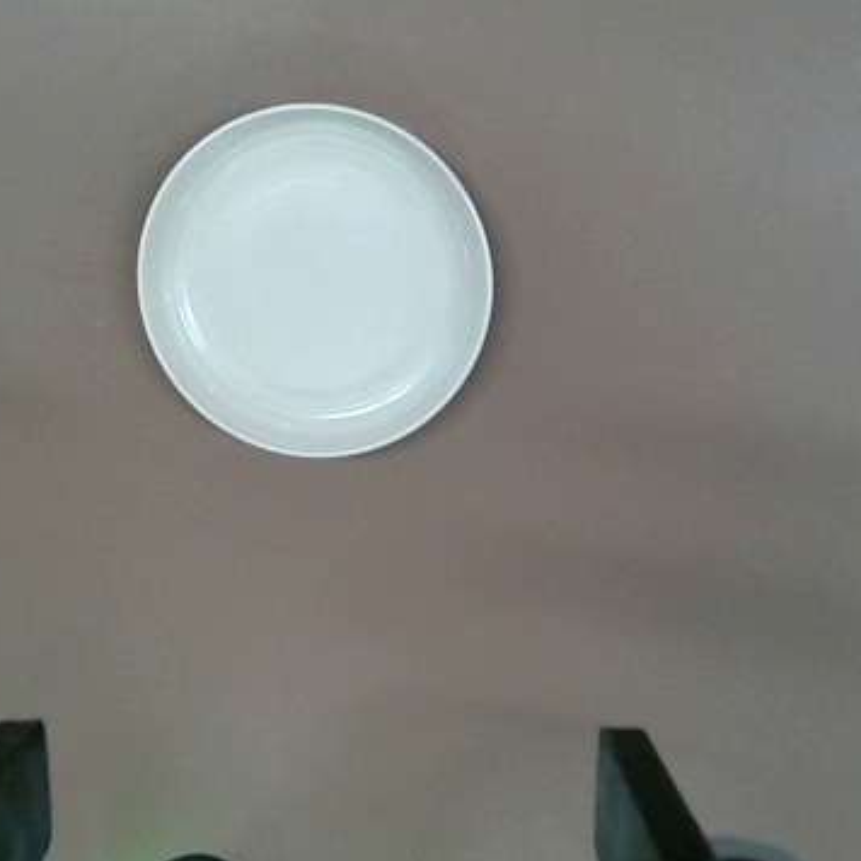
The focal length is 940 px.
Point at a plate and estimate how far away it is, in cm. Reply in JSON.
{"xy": [315, 252], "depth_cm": 53.9}
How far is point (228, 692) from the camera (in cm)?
63.1
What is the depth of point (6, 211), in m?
0.55
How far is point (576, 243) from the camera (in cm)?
53.5
